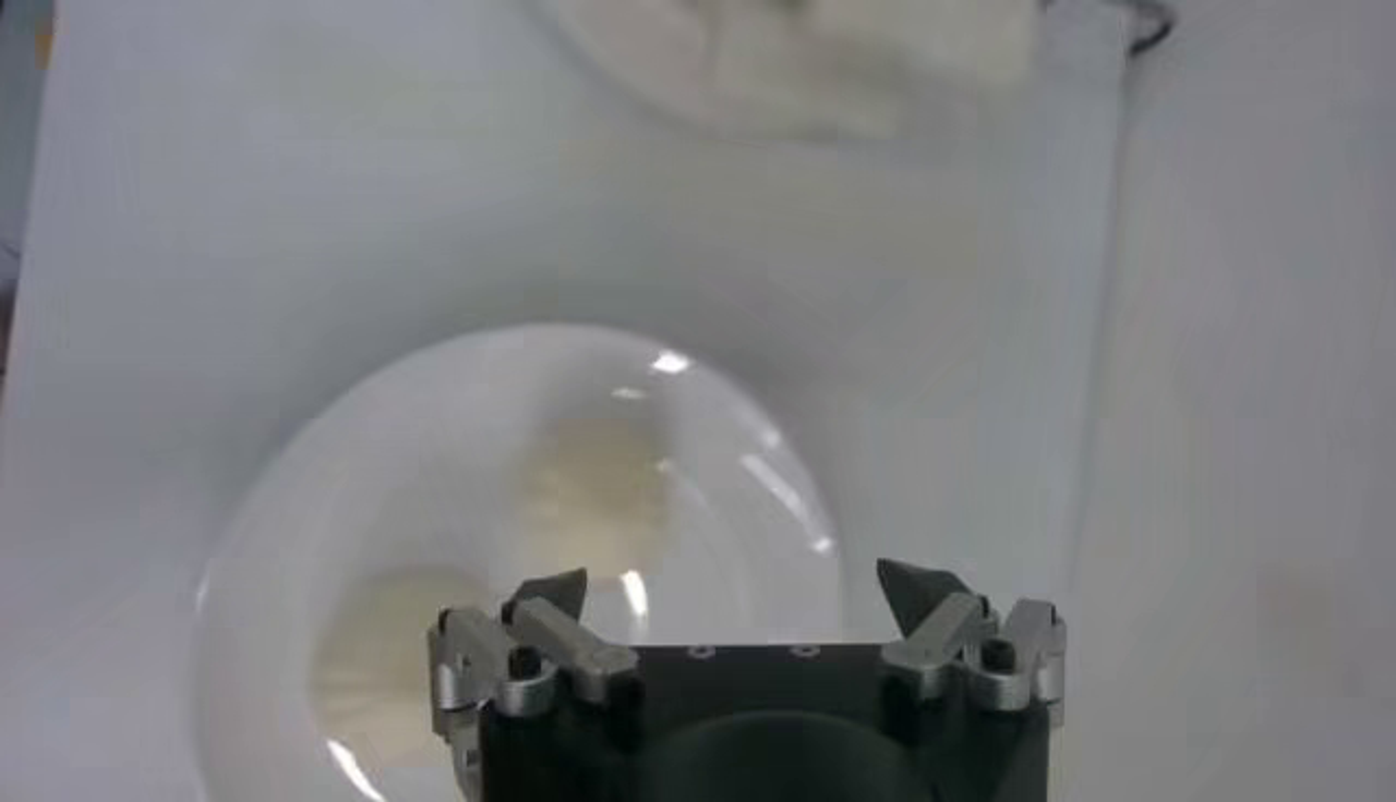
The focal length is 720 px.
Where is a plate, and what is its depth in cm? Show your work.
Pixel: (546, 450)
Endpoints: (192, 678), (779, 431)
Size in the image = sqrt((779 - 192)^2 + (678 - 431)^2) = 637 px
Actual size: about 30.5 cm
Distance = focal length * actual size / size in the image = 720 * 30.5 / 637 = 34.5 cm
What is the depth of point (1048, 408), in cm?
50.0
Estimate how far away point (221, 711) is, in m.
0.324
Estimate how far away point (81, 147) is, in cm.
30.3
